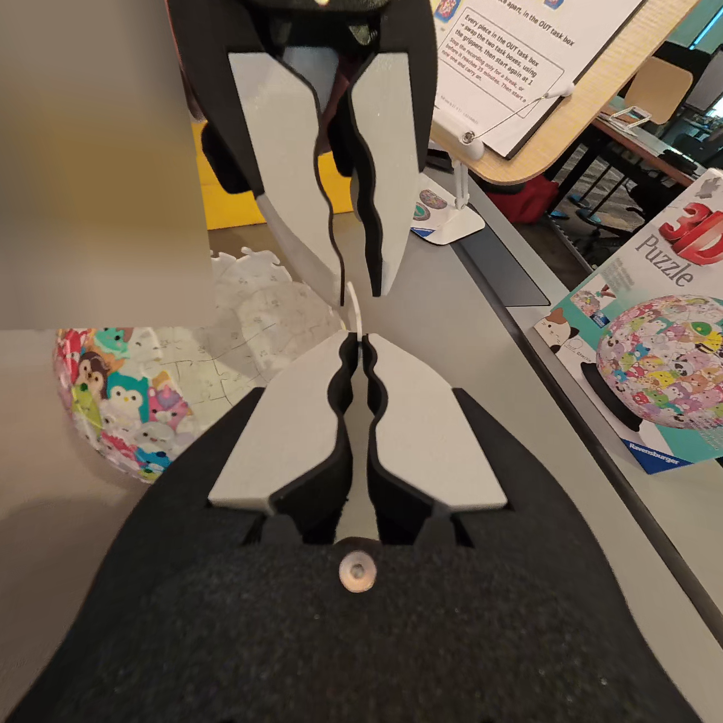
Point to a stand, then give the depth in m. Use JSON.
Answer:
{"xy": [586, 99], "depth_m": 0.279}

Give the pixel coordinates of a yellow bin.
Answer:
[231, 200]

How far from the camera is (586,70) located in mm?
276

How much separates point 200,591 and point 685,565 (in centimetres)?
38.4

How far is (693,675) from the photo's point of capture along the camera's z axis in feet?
0.675

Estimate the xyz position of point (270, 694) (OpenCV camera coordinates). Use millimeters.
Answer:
(-11, 41, 38)

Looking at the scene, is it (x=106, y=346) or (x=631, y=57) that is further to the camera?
(x=631, y=57)

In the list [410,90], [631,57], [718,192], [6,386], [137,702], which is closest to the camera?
[137,702]

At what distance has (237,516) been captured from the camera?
60 millimetres

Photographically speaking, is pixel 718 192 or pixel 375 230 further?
pixel 718 192

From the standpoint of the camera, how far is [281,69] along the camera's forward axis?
10.4 cm

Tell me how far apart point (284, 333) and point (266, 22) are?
11.9 centimetres

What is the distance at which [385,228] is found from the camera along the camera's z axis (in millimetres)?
133

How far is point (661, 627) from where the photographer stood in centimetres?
21.8

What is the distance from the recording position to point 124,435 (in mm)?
104

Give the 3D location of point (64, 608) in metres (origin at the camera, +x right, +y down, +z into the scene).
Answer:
(-0.139, 0.116, 0.142)

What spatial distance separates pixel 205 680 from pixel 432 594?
32mm

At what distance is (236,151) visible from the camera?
4.17 inches
